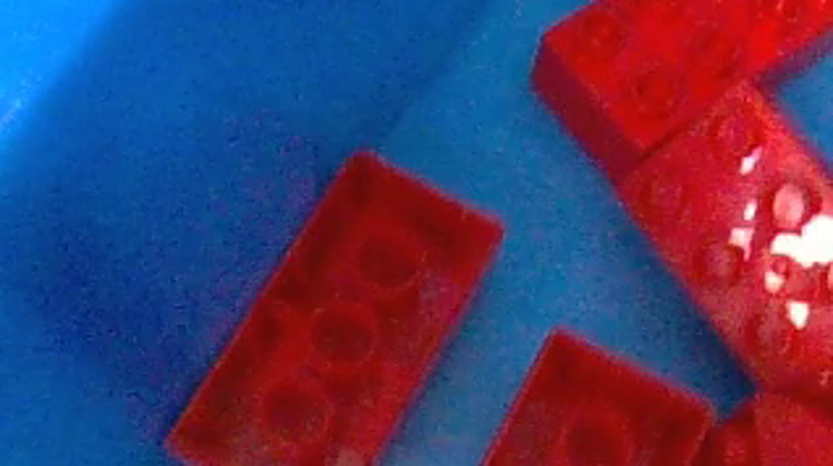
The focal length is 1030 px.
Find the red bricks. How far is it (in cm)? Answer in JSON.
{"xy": [344, 341], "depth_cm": 17.8}
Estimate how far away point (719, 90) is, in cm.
19.5
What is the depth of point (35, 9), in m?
0.09
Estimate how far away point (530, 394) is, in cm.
17.9
